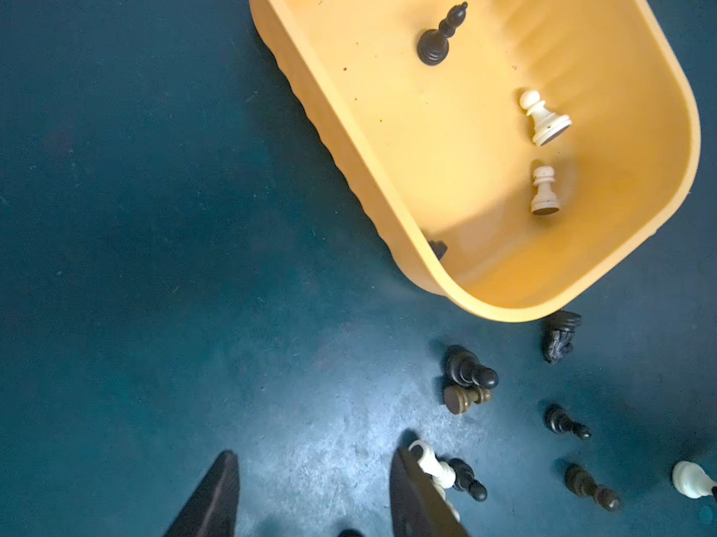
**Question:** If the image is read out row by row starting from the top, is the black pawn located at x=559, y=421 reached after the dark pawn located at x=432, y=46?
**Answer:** Yes.

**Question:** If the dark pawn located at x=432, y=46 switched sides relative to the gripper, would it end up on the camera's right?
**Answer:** No.

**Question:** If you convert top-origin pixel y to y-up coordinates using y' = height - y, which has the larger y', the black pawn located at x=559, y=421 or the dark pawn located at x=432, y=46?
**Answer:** The dark pawn.

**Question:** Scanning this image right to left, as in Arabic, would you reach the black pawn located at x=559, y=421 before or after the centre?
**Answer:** Before.

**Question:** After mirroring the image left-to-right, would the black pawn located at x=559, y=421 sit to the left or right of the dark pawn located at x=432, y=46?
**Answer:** Left.

